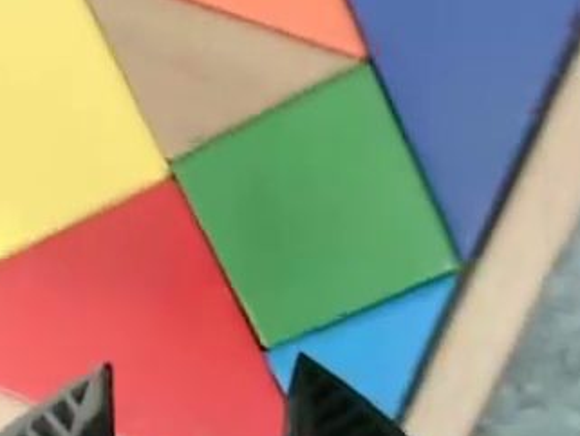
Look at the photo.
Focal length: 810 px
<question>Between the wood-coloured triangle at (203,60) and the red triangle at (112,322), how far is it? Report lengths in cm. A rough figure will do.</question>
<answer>5 centimetres</answer>
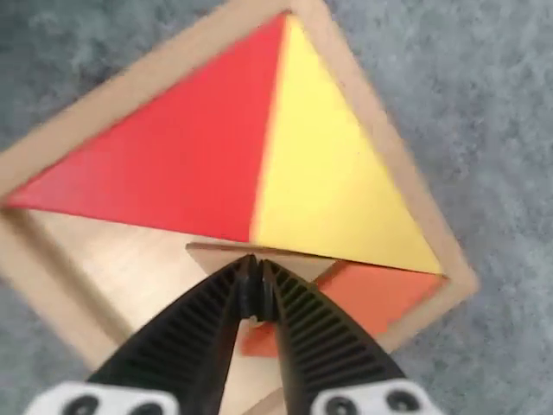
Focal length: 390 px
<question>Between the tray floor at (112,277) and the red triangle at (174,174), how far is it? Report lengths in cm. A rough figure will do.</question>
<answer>4 centimetres</answer>
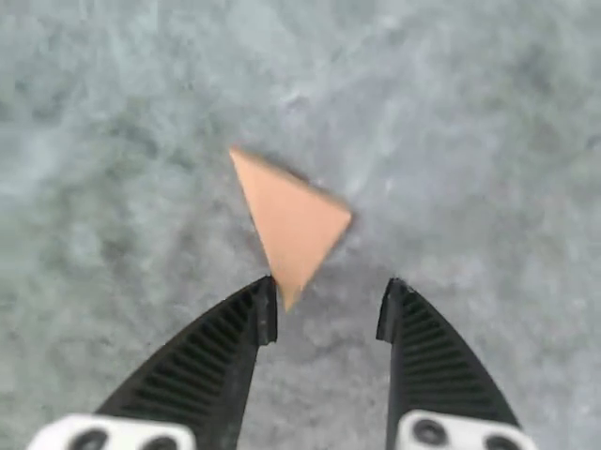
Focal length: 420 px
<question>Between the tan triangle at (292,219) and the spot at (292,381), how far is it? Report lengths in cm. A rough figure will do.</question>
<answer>6 centimetres</answer>
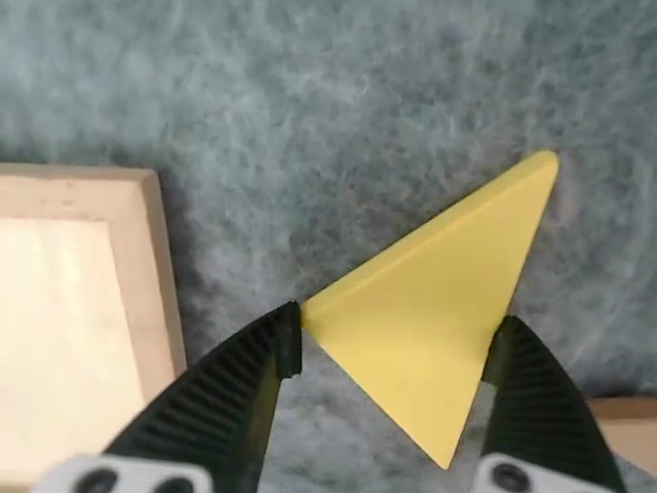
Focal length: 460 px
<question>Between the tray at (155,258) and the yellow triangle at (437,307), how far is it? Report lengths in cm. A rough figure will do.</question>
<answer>7 centimetres</answer>
